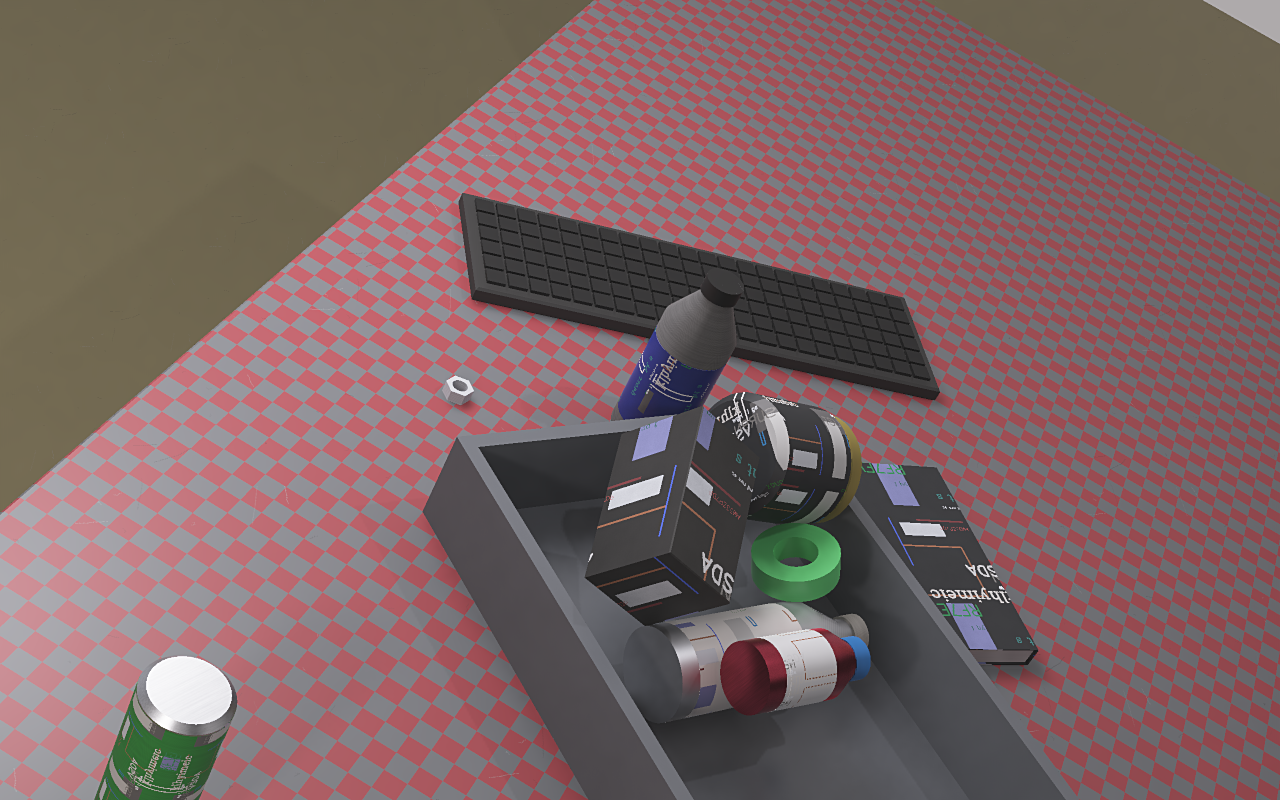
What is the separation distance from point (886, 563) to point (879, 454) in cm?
23.7

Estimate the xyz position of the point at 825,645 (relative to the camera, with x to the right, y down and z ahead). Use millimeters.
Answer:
(123, 162, 1333)

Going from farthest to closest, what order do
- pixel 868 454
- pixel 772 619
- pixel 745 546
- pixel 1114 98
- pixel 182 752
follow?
pixel 1114 98, pixel 868 454, pixel 745 546, pixel 772 619, pixel 182 752

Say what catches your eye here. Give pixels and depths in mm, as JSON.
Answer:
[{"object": "box", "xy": [673, 518], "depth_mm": 1292}]

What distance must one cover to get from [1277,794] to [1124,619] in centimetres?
18.3

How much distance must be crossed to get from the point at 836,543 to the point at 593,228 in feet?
1.45

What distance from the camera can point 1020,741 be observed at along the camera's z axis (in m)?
1.38

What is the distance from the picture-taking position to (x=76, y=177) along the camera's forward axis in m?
3.03

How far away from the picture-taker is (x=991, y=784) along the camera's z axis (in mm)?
1402

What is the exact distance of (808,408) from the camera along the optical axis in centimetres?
144.6

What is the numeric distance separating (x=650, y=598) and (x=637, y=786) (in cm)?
13.4

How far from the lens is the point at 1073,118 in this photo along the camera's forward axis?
234.2cm

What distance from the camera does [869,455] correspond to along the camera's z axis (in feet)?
5.53

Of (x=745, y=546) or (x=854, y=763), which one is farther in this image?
(x=745, y=546)

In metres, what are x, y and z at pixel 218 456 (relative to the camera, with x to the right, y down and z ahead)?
(-0.289, 0.039, 1.385)

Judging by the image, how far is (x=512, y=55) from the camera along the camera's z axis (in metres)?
3.81

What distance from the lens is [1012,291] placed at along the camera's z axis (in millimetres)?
1986

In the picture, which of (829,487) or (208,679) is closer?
(208,679)
